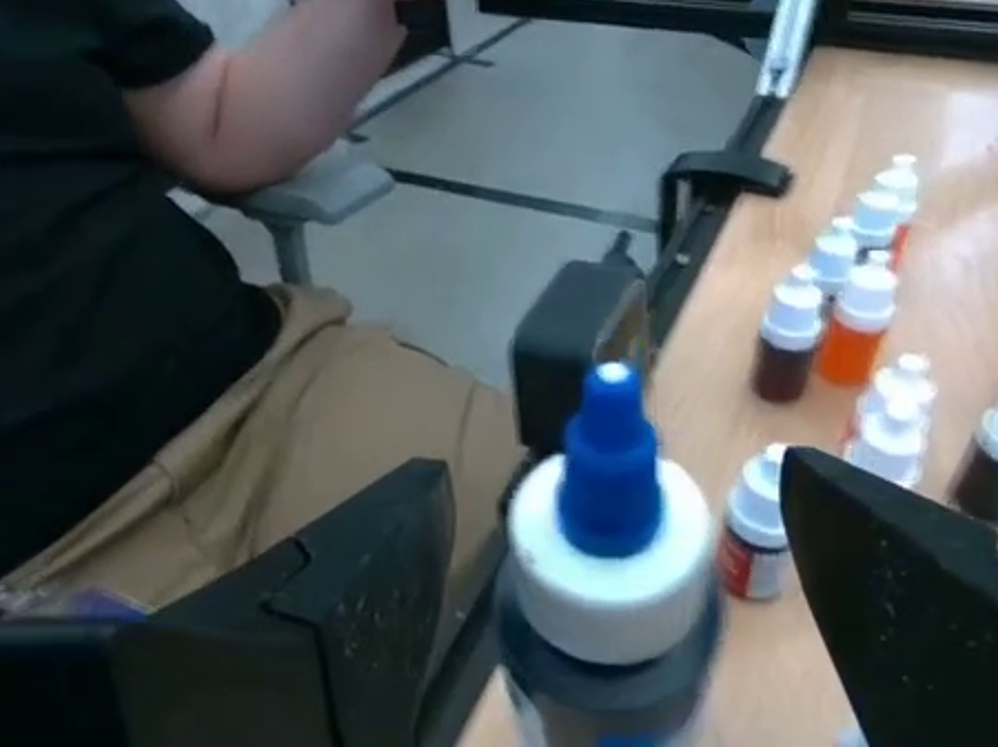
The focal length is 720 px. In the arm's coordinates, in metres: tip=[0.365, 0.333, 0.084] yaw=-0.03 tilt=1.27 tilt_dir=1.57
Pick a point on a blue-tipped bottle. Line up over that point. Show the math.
Blue-tipped bottle: pixel (608, 544)
Where the gripper would land: (628, 742)
Offset right in the picture ~ -0.002 m
Offset up in the picture ~ -0.019 m, ignoring height (the point only appears above the landing spot because of the viewpoint)
Picture right, in the arm's axes = (cos(yaw), sin(yaw)) = (cos(-0.03), sin(-0.03)) = (1.000, -0.030)
Picture up, in the arm's axes = (-sin(yaw), cos(yaw)) = (0.030, 1.000)
Move = offset right * picture right + offset up * picture up = -0.002 * (1.000, -0.030) + (-0.019) * (0.030, 1.000) = (-0.003, -0.019) m
Target = tip + move = (0.365, 0.333) + (-0.003, -0.019) = (0.362, 0.314) m
Length of the move = sqrt((-0.003)**2 + (-0.019)**2) = 0.019 m
Lined up to begin with (within 0.02 m)? 0.019 < 0.02, so yes
